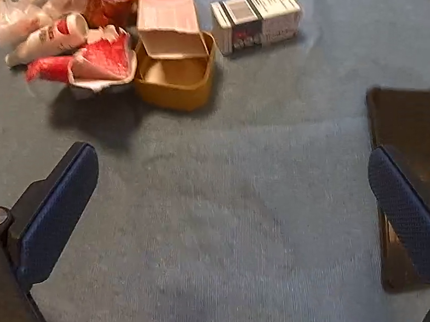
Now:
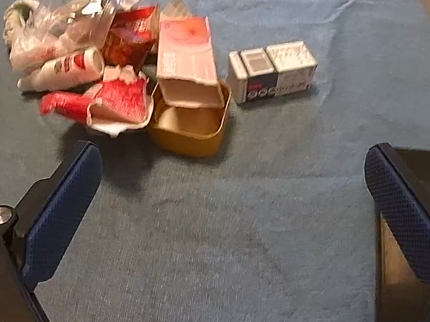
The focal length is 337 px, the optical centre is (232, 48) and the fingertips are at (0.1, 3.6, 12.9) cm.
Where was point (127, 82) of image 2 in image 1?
[110, 41]
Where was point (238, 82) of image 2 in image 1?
[222, 32]
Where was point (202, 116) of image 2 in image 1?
[187, 67]
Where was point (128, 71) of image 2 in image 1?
[110, 30]
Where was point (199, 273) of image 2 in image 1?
[194, 229]
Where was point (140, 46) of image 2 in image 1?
[121, 5]
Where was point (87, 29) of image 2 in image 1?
out of view
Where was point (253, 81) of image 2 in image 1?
[238, 30]
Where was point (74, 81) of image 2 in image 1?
[60, 48]
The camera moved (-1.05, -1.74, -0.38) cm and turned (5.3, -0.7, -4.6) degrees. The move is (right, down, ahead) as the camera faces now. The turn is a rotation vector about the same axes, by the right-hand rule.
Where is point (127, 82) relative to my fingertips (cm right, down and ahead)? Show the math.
Match in image 1: (110, 41)
Lens distortion: too large to triangulate
Depth by eye ≈ 26.8 cm
Right of the camera ≈ -8.6 cm
Down from the camera ≈ 2.8 cm
From the fingertips = (right, down, depth) − fingertips = (-8.6, 2.8, 26.8) − (0.1, 3.6, 12.9) = (-8.7, -0.8, 13.9) cm
If I closed now, would that point be between the fingertips? no
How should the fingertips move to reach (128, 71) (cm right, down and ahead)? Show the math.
Match in image 1: (110, 30)
Lens distortion: too large to triangulate
Depth by eye ≈ 27.5 cm
Right of the camera ≈ -8.8 cm
Down from the camera ≈ 2.0 cm
From the fingertips = (right, down, depth) − fingertips = (-8.8, 2.0, 27.5) − (0.1, 3.6, 12.9) = (-8.9, -1.6, 14.6) cm
If I closed now, would that point be between the fingertips? no
